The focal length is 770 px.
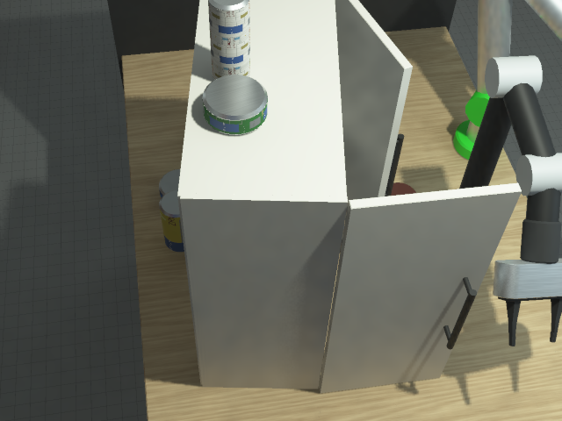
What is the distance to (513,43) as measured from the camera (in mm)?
3284

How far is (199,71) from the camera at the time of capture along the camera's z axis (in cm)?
107.3

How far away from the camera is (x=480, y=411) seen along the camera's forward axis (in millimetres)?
1339

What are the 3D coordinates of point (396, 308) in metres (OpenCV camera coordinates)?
(0.173, 0.147, 1.146)

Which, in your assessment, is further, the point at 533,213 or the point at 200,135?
the point at 533,213

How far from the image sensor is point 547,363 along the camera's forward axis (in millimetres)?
1401

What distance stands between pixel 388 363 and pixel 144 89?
0.903 metres

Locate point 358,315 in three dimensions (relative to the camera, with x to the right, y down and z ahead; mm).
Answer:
(116, 157, 1145)

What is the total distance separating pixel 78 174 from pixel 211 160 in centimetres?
190.2

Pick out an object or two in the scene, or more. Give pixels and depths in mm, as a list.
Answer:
- can (234, 104): 985 mm

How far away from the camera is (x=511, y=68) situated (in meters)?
1.164

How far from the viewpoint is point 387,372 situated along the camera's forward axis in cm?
132.2

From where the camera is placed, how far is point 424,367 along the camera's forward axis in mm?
1328

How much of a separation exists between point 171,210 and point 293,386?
15.58 inches

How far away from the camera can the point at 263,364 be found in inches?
50.45

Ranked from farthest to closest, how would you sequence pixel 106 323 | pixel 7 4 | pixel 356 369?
1. pixel 7 4
2. pixel 106 323
3. pixel 356 369

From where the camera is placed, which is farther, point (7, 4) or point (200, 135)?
point (7, 4)

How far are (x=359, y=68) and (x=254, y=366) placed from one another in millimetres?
521
